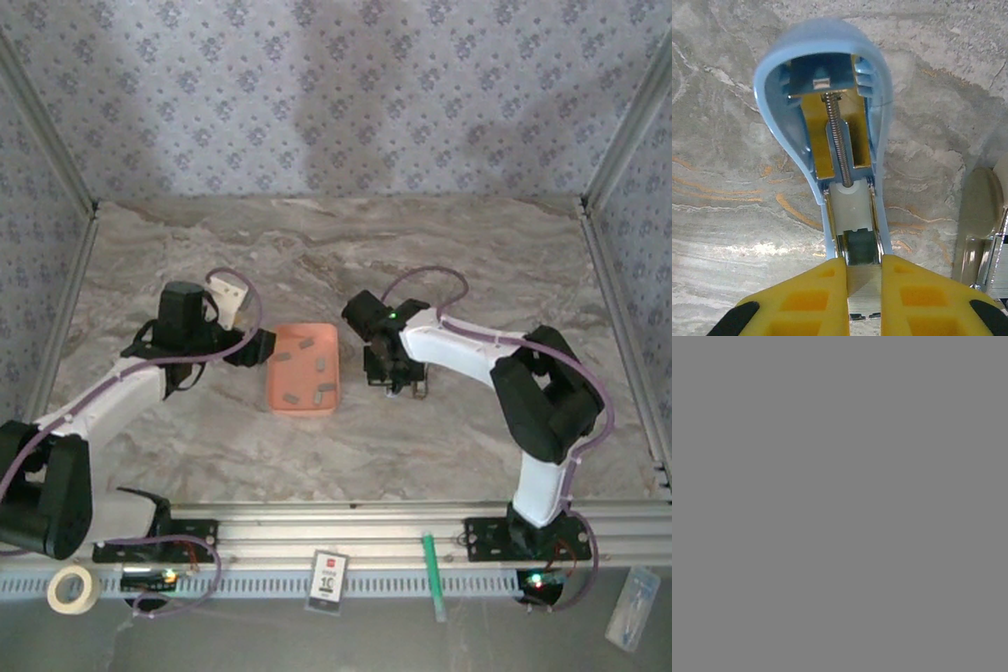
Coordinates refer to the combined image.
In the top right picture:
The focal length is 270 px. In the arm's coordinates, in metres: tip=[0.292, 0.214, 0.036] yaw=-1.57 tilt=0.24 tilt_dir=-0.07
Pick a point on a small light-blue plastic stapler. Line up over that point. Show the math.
Small light-blue plastic stapler: pixel (836, 134)
Going straight down, the gripper lands at: (864, 271)
Offset right in the picture ≈ -0.007 m
Offset up in the picture ≈ 0.048 m
Picture right, in the arm's axes = (cos(yaw), sin(yaw)) = (cos(-1.57), sin(-1.57)) = (0.001, -1.000)
Picture up, in the arm's axes = (-sin(yaw), cos(yaw)) = (1.000, 0.001)
Move = offset right · picture right + offset up · picture up = -0.007 · (0.001, -1.000) + 0.048 · (1.000, 0.001) = (0.048, 0.007) m
Goal = tip + move = (0.292, 0.214) + (0.048, 0.007) = (0.340, 0.221) m
Distance to move = √(0.048² + 0.007²) = 0.049 m
Lined up to begin with (within 0.02 m)? 0.049 ≥ 0.02, so no
